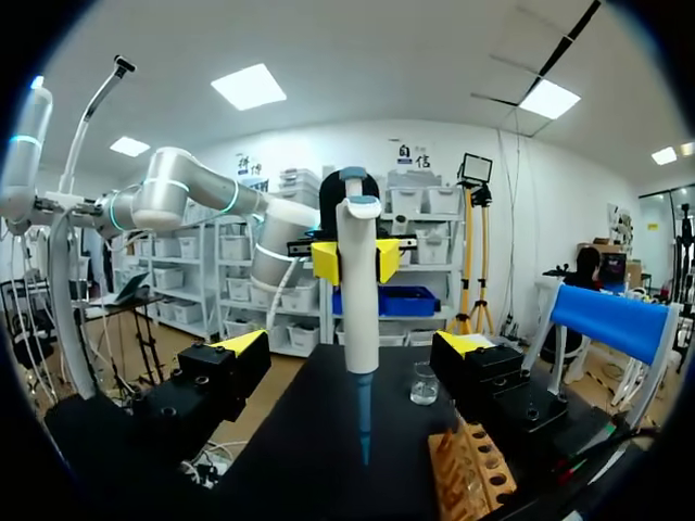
### The pipette at column 356, row 294 vs point column 200, row 238: is the first one nearer the camera?
yes

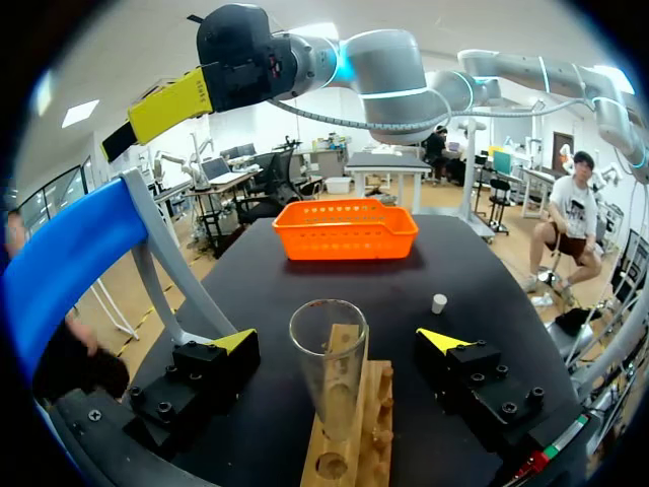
### Point column 422, row 187 vs point column 192, row 133: is the first one nearer the camera?
no

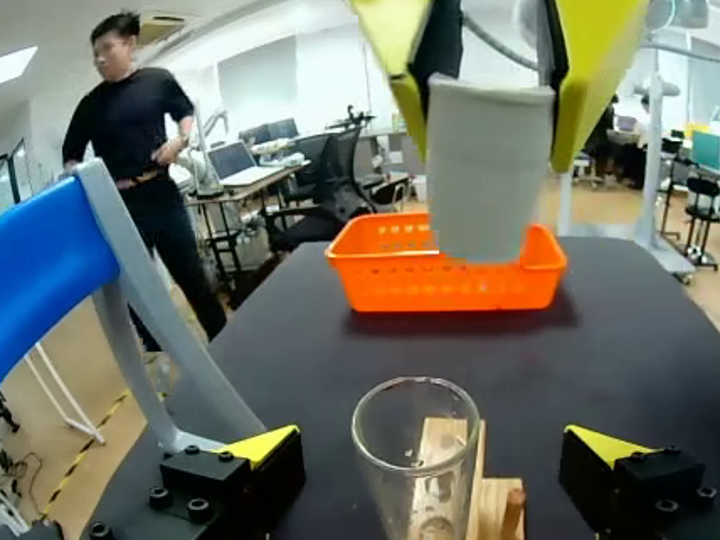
### Point column 653, row 121 vs point column 411, row 300: is the first one nearer the camera?
no

